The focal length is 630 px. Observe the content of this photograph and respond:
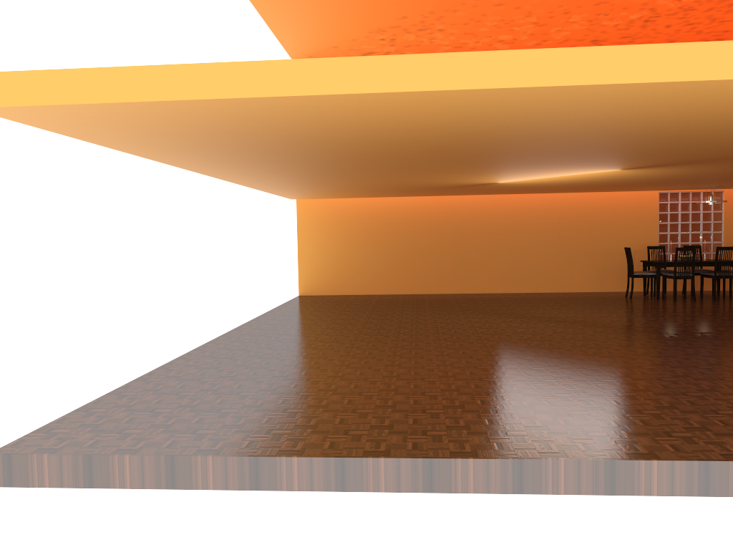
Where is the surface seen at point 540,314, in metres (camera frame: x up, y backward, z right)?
(-0.51, -8.27, 2.26)

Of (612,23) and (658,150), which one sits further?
(612,23)

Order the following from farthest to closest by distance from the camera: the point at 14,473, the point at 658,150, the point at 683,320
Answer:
the point at 683,320
the point at 658,150
the point at 14,473

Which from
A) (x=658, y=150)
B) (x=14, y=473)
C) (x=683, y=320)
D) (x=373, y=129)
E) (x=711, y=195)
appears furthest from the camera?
(x=711, y=195)

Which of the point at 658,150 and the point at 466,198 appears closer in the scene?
the point at 658,150

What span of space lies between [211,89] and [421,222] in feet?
27.8

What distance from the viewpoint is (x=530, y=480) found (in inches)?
117

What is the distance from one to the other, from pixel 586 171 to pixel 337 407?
4.41 meters

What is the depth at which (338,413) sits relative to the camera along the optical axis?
380cm

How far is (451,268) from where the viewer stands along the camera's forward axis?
11.3m

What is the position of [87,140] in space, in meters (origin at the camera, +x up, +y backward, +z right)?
(0.88, -4.12, -1.81)

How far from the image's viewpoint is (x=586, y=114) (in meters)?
3.56

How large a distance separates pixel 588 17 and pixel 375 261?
5144 mm

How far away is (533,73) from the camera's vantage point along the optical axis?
9.38ft

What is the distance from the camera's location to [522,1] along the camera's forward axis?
8.60 meters

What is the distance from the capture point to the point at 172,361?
5539 millimetres

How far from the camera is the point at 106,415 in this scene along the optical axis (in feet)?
12.7

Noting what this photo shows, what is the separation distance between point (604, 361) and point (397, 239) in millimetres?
6449

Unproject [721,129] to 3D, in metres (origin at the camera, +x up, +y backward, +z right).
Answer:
(0.96, -4.21, 2.35)

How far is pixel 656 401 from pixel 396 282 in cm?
758

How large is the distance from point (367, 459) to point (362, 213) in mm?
8562

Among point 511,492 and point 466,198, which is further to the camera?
point 466,198

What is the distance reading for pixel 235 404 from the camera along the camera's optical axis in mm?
4044
